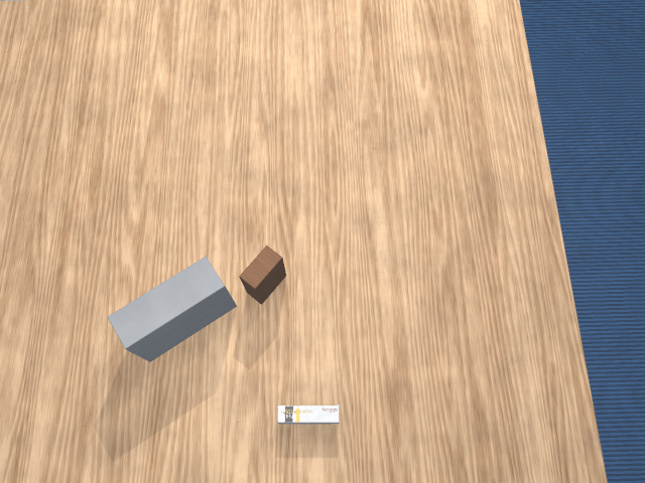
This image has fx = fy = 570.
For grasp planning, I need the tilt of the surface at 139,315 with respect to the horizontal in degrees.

0°

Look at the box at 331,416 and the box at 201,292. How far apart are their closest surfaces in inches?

6.2 inches

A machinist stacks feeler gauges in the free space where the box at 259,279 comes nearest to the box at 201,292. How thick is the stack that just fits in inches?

0.9 inches

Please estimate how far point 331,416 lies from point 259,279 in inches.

8.2 inches

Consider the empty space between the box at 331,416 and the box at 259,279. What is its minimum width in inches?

6.0 inches

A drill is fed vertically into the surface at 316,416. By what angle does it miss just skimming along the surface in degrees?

90°

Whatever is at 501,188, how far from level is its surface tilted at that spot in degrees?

0°

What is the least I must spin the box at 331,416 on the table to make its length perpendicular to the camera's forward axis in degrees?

0°

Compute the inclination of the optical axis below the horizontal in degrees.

70°

